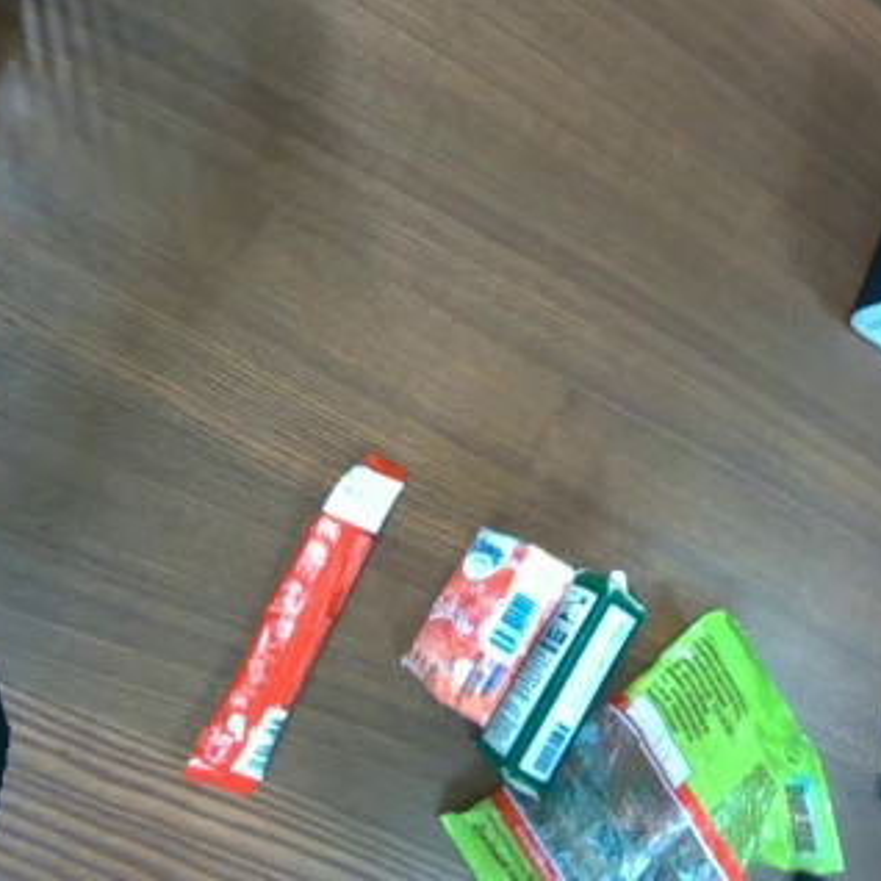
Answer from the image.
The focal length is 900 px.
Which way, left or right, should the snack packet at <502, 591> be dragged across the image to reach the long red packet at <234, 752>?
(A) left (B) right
(A) left
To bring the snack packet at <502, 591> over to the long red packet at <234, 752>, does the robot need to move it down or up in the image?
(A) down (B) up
(A) down
